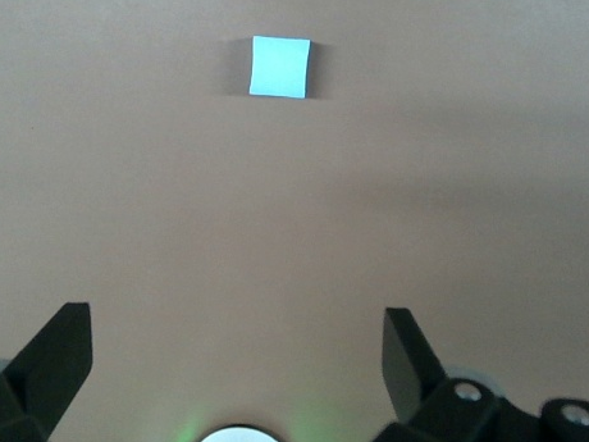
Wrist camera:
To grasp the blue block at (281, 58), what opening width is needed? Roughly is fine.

Around 0.06 m.

